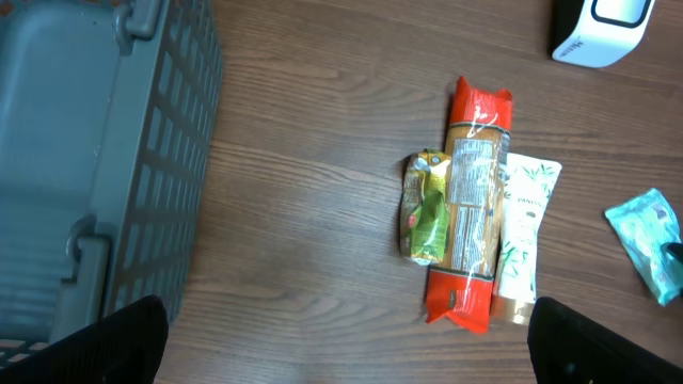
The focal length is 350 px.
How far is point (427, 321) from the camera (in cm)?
41.6
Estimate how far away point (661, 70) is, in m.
0.502
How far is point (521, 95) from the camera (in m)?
0.475
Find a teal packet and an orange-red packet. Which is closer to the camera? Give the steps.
Teal packet: pixel (644, 220), depth ≈ 46.6 cm
Orange-red packet: pixel (477, 142), depth ≈ 41.8 cm
Depths: 41.8 < 46.6
Closer to the camera: orange-red packet
